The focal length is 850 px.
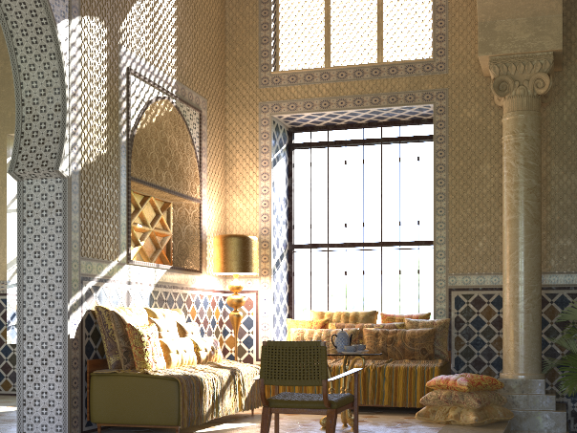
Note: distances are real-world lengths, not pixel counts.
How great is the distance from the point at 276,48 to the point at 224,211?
9.93 feet

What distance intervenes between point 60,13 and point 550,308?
826 centimetres

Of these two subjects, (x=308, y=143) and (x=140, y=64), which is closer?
(x=140, y=64)

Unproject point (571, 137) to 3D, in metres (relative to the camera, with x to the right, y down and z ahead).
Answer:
(4.46, -1.24, 13.42)

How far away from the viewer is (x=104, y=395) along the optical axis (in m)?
10.3

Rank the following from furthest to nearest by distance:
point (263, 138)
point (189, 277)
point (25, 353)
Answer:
point (263, 138), point (189, 277), point (25, 353)

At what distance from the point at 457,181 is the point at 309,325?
3382 millimetres

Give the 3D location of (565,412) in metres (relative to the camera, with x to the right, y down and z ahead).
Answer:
(3.95, 2.78, 11.70)

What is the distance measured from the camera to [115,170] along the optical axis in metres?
11.5

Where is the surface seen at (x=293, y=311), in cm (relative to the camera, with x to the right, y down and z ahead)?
(10, 174, 1552)

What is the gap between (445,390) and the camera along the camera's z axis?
11329mm

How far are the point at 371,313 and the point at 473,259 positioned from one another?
73.9 inches

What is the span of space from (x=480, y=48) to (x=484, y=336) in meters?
4.46

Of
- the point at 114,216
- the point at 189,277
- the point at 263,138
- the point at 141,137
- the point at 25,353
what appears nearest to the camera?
the point at 25,353

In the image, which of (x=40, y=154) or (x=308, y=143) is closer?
(x=40, y=154)

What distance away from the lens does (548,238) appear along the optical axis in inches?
525

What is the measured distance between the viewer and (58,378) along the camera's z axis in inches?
396

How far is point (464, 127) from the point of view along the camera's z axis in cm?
1396

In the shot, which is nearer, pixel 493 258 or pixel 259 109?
pixel 493 258

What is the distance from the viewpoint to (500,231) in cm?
1357

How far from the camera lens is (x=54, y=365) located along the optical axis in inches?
397

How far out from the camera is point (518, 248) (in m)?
12.5

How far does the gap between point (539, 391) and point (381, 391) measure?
233 centimetres
